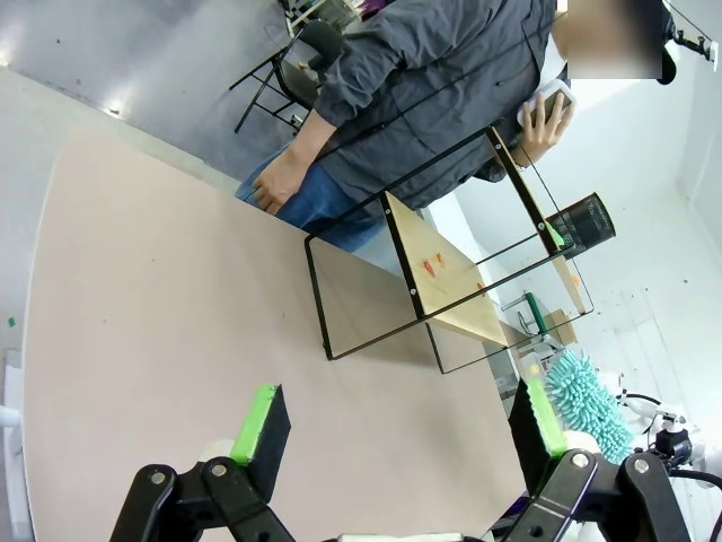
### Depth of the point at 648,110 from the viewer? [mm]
Roughly 1951 mm.

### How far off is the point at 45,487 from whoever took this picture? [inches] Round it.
Roughly 8 in.

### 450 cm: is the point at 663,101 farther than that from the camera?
Nope.

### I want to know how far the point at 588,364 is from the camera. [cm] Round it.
Roughly 63 cm.

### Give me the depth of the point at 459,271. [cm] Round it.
Roughly 72 cm.

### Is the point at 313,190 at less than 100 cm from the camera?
Yep.

